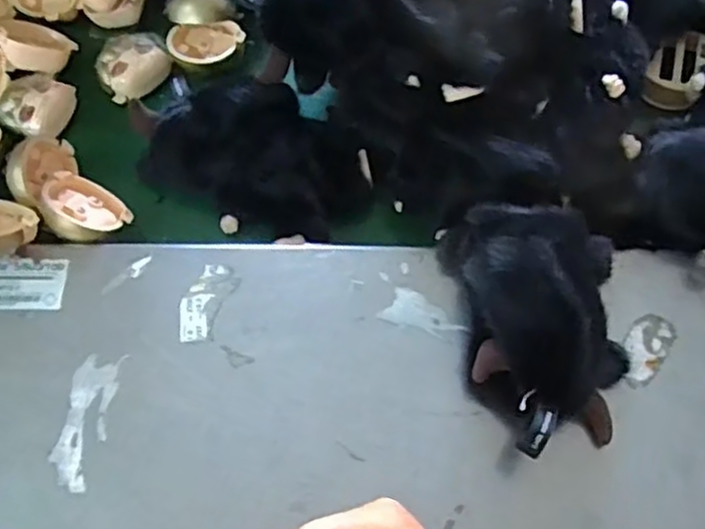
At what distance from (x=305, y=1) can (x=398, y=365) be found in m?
0.212

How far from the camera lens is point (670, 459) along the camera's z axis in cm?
35.3

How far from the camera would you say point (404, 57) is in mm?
401

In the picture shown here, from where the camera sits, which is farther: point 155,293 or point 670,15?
point 670,15

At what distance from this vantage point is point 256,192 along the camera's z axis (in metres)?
0.427

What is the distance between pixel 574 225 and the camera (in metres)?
0.381

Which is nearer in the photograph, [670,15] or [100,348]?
[100,348]

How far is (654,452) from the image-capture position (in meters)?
0.355

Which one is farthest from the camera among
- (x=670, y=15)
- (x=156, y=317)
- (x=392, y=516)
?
(x=670, y=15)

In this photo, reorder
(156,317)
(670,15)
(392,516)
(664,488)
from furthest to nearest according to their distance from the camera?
(670,15) > (156,317) > (664,488) > (392,516)

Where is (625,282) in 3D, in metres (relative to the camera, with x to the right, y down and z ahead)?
(0.152, 0.010, 0.394)

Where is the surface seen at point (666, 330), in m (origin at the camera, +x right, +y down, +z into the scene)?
(0.170, 0.036, 0.382)

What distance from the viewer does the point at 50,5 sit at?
49.7 cm

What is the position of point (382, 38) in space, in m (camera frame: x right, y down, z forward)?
(0.017, -0.129, 0.402)

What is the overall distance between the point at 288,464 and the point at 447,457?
0.261 feet

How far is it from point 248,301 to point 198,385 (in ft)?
0.176

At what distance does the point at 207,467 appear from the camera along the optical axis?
35.3 cm

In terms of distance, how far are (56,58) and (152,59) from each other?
0.212ft

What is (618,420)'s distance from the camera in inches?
14.31

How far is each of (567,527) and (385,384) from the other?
0.112 meters

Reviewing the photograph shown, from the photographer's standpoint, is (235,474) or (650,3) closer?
(235,474)

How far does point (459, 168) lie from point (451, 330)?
0.302 feet

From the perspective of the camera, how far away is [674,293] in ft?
1.282
